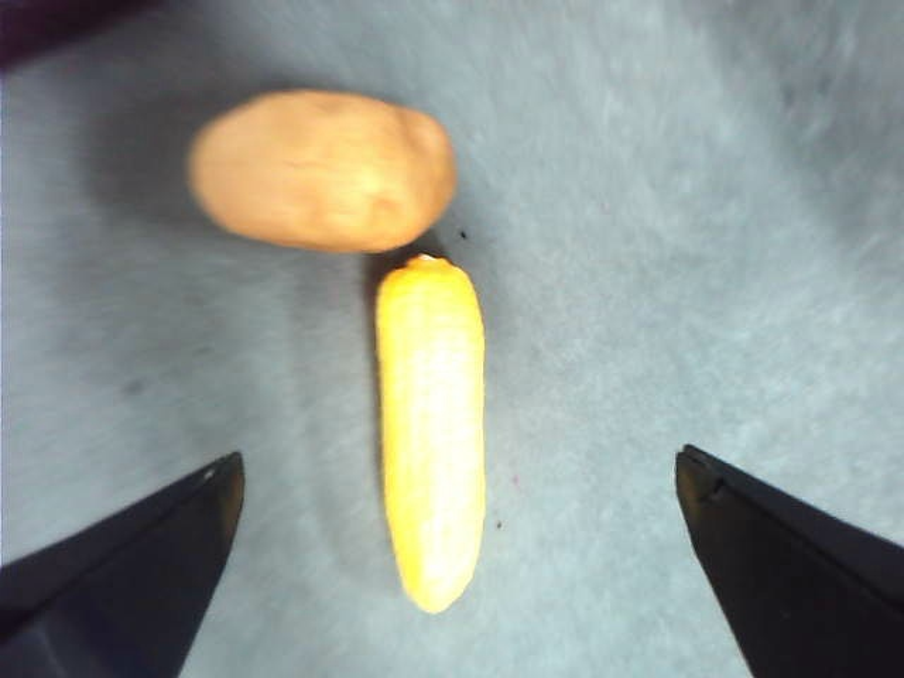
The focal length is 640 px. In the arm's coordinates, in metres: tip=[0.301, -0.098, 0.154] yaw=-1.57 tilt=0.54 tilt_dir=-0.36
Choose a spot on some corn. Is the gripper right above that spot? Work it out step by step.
Corn: at (431, 425)
Spot straight below the gripper: (403, 453)
Error right in the image ≈ 0.010 m
Error up in the image ≈ 0.011 m
Image right, in the arm's axes = (cos(yaw), sin(yaw)) = (cos(-1.57), sin(-1.57)) = (0.001, -1.000)
Image up, in the arm's axes = (-sin(yaw), cos(yaw)) = (1.000, 0.001)
Move = error right × image right + error up × image up = 0.010 × (0.001, -1.000) + 0.011 × (1.000, 0.001) = (0.011, -0.010) m
New position = tip + move = (0.301, -0.098) + (0.011, -0.010) = (0.312, -0.108) m
Length of the move = √(0.011² + (-0.010)²) = 0.015 m
Lined up (within 0.02 m)? 0.015 < 0.02, so yes
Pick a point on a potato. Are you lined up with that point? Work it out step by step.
Potato: at (322, 170)
Spot straight below the gripper: (403, 453)
Error right in the image ≈ -0.032 m
Error up in the image ≈ 0.098 m
Image right, in the arm's axes = (cos(yaw), sin(yaw)) = (cos(-1.57), sin(-1.57)) = (0.001, -1.000)
Image up, in the arm's axes = (-sin(yaw), cos(yaw)) = (1.000, 0.001)
Move = error right × image right + error up × image up = -0.032 × (0.001, -1.000) + 0.098 × (1.000, 0.001) = (0.098, 0.032) m
New position = tip + move = (0.301, -0.098) + (0.098, 0.032) = (0.399, -0.066) m
Length of the move = √(0.098² + 0.032²) = 0.103 m
Lined up (within 0.02 m)? 0.103 ≥ 0.02, so no
